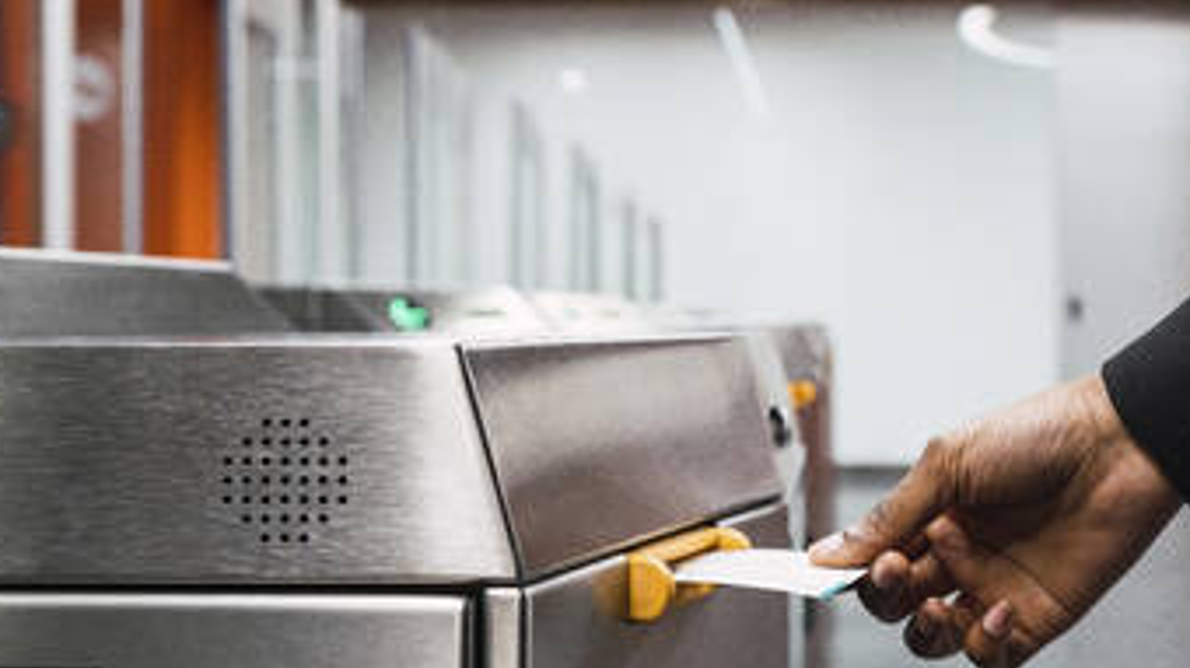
Prompt: For this image, determine the depth of the white ticket card.
Response: It's about 118.9 centimetres away.

Prompt: Quick check: how far is the white ticket card @ (x=768, y=571) from the speaker grille @ (x=285, y=480)?
Response: Around 20.0 centimetres, point to point.

Prompt: Edge to edge, how wide is the speaker grille?
Response: 4.5 centimetres or so.

Prompt: From this vantage point, how far off is the speaker grille?
Response: I'd say 108.1 centimetres.

